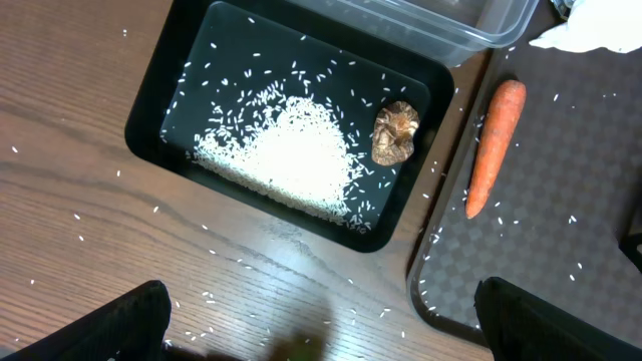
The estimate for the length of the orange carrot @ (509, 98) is 0.14 m.
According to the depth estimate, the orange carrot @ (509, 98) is 0.30 m from the camera.
